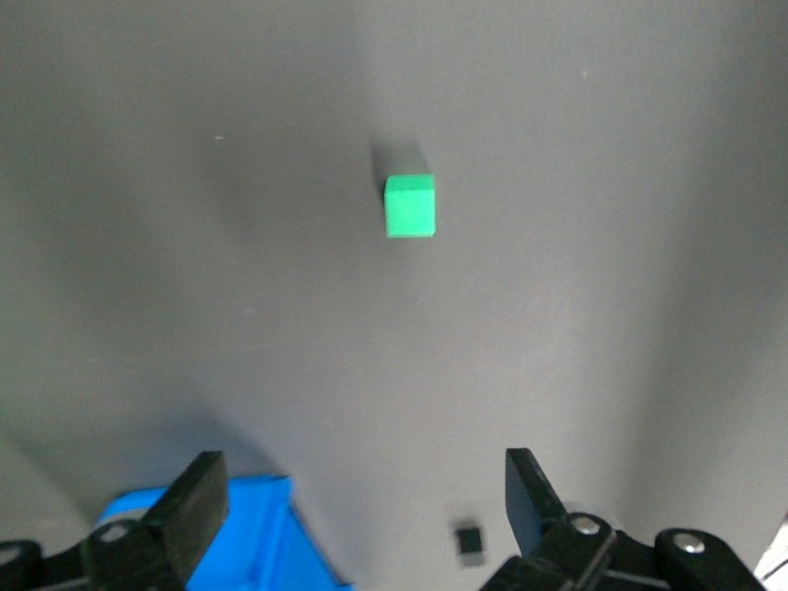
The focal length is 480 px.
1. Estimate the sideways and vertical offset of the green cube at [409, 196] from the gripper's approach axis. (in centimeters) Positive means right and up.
(1.8, 12.2)
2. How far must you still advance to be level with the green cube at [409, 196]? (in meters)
0.197
